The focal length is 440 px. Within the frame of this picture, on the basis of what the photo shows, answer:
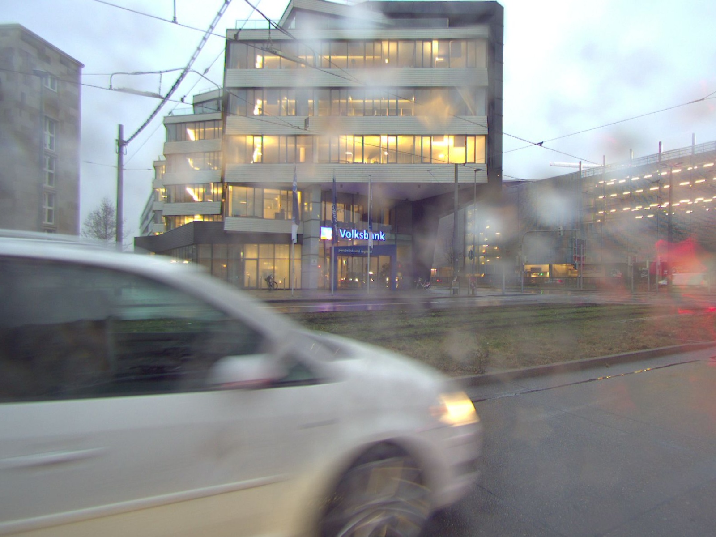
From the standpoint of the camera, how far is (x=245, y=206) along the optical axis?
3684cm

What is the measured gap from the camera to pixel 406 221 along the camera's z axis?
4414 cm

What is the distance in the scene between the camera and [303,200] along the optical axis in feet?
123

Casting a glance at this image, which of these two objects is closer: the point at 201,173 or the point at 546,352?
the point at 546,352

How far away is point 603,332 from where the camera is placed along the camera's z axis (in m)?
9.98

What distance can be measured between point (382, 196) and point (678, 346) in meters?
34.9

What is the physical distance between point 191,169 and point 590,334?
177 ft

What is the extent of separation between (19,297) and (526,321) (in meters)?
12.0

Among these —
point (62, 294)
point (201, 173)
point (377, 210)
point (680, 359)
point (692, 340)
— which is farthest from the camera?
point (201, 173)

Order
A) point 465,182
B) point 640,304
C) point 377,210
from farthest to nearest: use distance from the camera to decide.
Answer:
point 377,210 → point 465,182 → point 640,304

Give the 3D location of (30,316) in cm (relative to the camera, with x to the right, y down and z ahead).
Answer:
(-129, 18, 183)

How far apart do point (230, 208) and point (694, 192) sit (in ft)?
248

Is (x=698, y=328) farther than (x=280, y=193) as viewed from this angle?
No

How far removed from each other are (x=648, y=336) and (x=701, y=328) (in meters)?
2.79

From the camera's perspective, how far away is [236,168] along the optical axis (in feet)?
118

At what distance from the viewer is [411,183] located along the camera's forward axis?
3593 cm

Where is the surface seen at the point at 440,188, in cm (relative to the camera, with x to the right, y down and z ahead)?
(719, -672, 3790)

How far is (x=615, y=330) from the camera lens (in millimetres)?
10346

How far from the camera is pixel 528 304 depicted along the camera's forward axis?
19.1 metres

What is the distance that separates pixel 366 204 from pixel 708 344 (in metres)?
20.0

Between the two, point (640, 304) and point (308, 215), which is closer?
point (640, 304)

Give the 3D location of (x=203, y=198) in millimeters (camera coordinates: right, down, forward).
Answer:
(-18584, -8190, 54833)

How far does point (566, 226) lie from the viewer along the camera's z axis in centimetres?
4007
